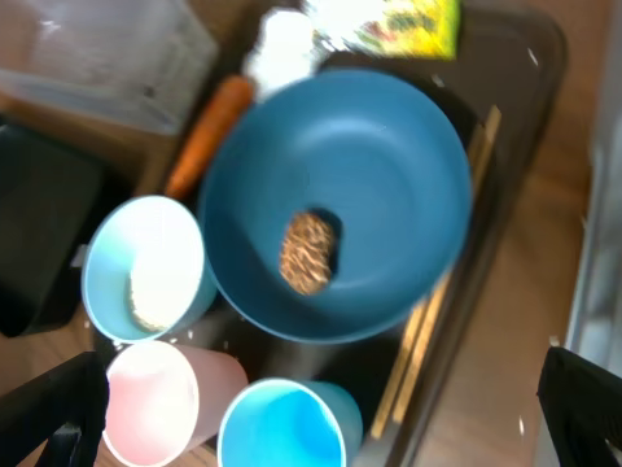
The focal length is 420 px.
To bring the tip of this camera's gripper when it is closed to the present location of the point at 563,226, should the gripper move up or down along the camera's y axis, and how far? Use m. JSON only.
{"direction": "up", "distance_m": 0.039}

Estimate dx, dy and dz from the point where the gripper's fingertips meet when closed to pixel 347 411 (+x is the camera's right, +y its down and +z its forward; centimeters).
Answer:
(2.0, 7.8, 16.9)

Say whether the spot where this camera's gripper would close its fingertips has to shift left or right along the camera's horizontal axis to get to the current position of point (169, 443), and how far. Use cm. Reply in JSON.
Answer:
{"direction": "left", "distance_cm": 9.7}

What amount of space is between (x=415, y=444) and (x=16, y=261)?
0.443m

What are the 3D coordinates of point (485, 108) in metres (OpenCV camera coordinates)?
(0.135, -0.097, 0.320)

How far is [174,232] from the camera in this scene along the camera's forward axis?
1.204ft

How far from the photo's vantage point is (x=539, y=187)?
0.296 metres

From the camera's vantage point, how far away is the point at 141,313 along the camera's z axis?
0.377 m

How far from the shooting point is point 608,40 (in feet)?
0.987

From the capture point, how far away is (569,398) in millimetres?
83

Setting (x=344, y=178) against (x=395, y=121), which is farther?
(x=344, y=178)

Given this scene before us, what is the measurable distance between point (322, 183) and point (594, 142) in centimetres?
20.2

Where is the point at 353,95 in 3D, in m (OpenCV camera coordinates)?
(0.033, -0.108, 0.326)

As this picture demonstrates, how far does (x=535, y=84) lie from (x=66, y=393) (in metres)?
0.346

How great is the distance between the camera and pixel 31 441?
7.3cm

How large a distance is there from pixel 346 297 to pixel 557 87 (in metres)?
0.224

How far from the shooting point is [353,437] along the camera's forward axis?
25.4 centimetres

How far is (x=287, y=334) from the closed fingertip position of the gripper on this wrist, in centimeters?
19.6

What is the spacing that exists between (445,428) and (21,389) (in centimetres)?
27.2

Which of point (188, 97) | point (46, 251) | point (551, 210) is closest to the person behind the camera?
point (551, 210)

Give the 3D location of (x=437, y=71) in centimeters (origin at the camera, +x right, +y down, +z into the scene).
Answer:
(10.4, -13.3, 34.1)

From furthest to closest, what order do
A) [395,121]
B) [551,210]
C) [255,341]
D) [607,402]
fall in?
[255,341], [395,121], [551,210], [607,402]

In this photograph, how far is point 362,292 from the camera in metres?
0.316

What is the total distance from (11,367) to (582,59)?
590 millimetres

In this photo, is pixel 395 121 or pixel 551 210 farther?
pixel 395 121

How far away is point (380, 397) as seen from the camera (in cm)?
29.8

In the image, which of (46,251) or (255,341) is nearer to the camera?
(255,341)
